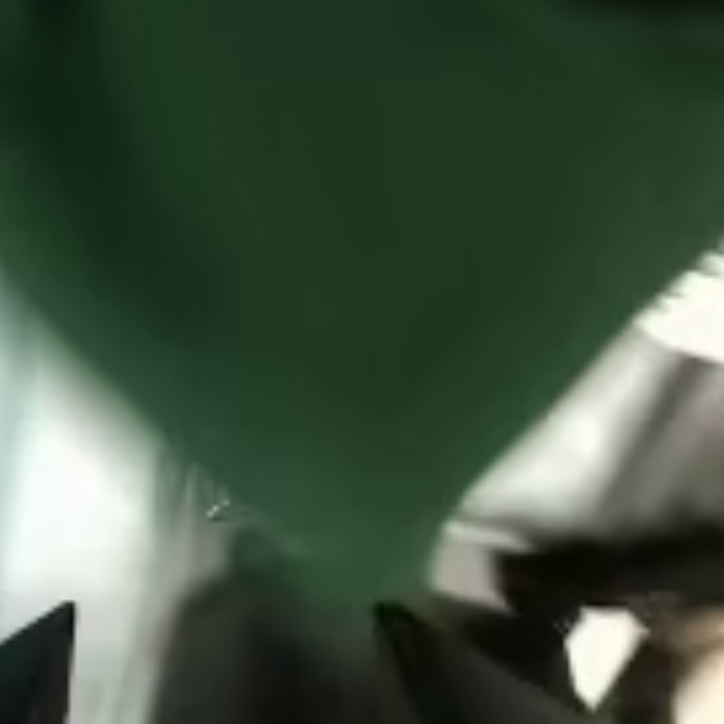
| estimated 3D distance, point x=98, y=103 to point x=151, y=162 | 22 millimetres. |
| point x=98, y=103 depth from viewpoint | 345 millimetres. |
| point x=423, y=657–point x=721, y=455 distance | 275 millimetres. |
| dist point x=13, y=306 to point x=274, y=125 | 104 millimetres. |
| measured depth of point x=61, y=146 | 347 millimetres. |
